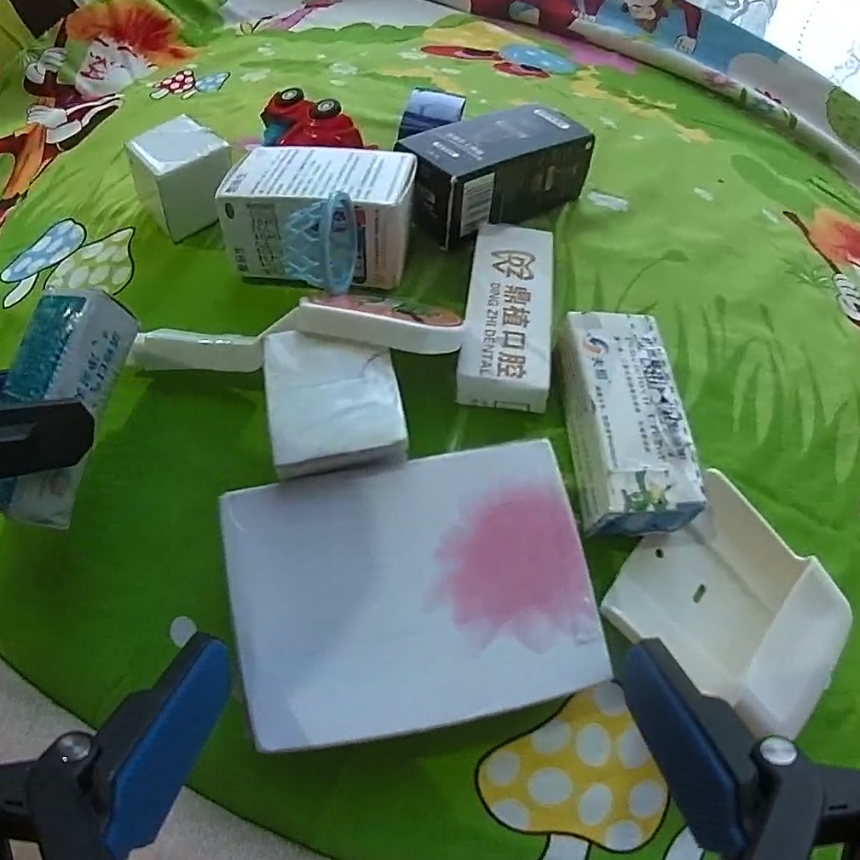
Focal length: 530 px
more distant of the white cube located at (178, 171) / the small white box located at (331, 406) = The white cube.
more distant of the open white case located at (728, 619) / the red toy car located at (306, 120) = The red toy car.
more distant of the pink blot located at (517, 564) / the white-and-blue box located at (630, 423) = The white-and-blue box.
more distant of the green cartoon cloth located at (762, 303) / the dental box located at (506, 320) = The green cartoon cloth.
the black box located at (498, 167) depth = 0.171 m.
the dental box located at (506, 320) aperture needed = 0.030 m.
